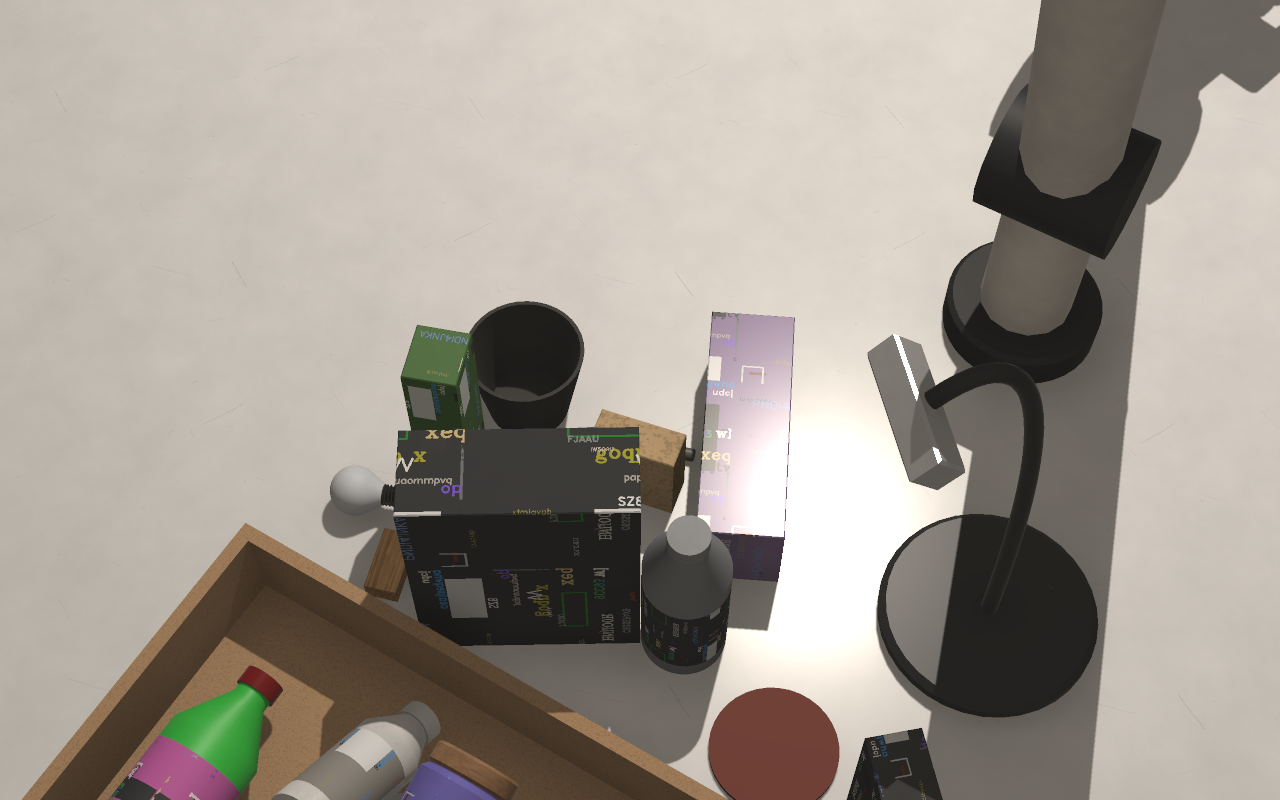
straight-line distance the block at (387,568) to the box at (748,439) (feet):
1
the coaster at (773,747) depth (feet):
4
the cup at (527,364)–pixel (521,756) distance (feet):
1
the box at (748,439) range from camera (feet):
4
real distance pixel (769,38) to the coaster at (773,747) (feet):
2
